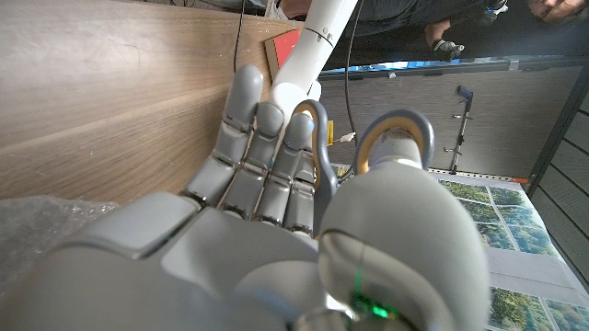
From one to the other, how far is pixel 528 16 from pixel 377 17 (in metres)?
0.995

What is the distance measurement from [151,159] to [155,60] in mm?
123

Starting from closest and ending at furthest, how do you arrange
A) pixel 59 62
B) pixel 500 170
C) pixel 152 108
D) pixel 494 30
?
pixel 59 62 < pixel 152 108 < pixel 494 30 < pixel 500 170

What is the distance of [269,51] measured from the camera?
50.1cm

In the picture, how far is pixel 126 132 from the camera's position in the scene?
0.251 metres

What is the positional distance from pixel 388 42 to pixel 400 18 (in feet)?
0.676

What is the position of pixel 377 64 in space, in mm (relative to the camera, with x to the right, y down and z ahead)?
(694, -871, 1791)

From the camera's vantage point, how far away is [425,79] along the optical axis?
170.5cm

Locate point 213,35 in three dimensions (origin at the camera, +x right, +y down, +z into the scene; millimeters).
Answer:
(-149, -220, 356)

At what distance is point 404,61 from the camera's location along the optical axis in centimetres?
171.3

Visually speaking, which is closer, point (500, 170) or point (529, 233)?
point (529, 233)

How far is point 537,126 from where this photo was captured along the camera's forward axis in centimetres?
156.5

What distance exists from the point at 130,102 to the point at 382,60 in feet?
6.411

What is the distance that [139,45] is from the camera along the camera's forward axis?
0.255 metres

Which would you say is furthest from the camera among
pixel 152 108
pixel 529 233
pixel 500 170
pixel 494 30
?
pixel 500 170

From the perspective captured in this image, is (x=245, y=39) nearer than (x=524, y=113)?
Yes

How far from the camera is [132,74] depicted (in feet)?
0.823

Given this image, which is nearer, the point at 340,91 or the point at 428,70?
the point at 428,70

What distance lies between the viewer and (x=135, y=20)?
0.248 m

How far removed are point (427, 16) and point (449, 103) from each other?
0.653 meters

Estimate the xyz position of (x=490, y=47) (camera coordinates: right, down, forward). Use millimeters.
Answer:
(1407, -849, 1503)

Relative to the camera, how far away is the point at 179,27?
0.299 metres

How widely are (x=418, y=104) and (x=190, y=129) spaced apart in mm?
1967
